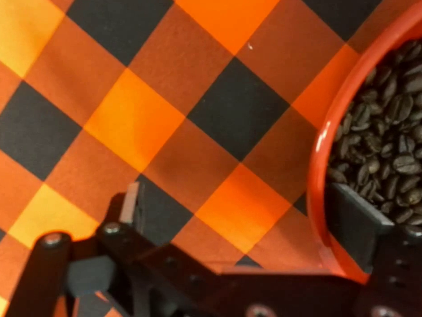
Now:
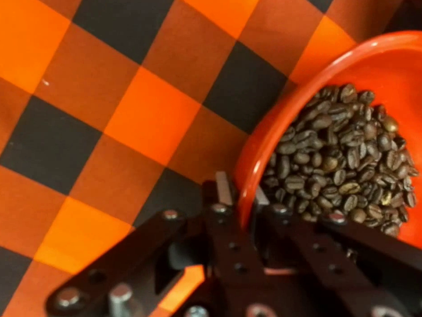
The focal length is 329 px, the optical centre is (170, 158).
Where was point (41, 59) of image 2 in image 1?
[254, 24]
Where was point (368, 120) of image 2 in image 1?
out of view
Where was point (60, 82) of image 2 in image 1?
[264, 49]
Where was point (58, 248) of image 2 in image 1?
[218, 209]
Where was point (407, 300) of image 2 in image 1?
on the gripper
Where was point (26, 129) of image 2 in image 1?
[221, 89]
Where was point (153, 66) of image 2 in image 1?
[359, 45]
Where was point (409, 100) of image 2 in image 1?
out of view
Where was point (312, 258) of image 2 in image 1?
on the gripper
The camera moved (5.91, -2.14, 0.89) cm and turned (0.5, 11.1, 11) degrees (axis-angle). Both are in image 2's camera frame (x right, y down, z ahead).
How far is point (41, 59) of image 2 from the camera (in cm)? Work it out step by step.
Same point in image 1: (254, 24)
Lens distortion: small
With the camera's turn undone = (254, 24) rotated by (-0.5, -11.1, -11) degrees = (163, 23)
Disparity in x = 163 - 41 = 122 px
Pixels from centre = 163 - 170 = -7 px
Depth = (focal length * move right - pixels from centre * move ahead) / disparity = (329 * 5.91 - (-7) * 0.89) / 122 = (1944.39 - (-6.23)) / 122 = 1950.62 / 122 = 16.0 cm
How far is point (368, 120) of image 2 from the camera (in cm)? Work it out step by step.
Same point in image 1: out of view, so can't triangulate
Depth by eye: about 19.1 cm
